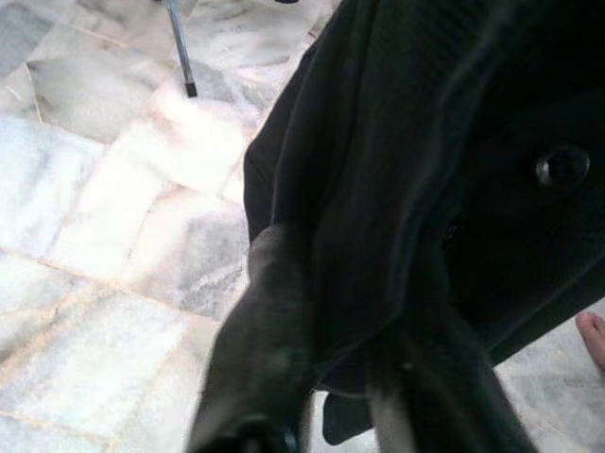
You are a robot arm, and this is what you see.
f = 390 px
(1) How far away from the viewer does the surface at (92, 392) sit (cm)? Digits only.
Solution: 59.2
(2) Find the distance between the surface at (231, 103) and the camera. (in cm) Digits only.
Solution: 89.6
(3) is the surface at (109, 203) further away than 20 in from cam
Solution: yes
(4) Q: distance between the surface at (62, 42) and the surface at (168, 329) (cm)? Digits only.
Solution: 76.0
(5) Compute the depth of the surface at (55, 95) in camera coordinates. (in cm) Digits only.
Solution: 84.2
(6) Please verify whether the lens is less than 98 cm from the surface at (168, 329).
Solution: yes
